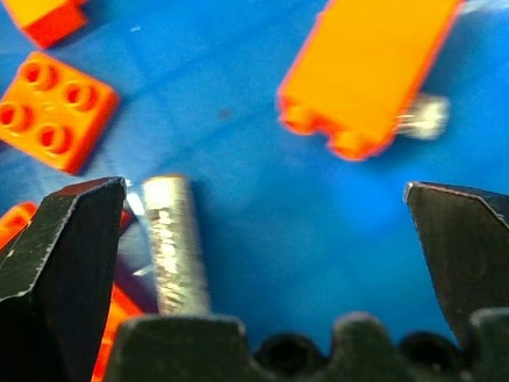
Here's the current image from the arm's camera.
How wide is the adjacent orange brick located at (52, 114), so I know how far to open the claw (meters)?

0.031 m.

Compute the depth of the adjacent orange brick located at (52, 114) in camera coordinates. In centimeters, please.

14.0 cm.

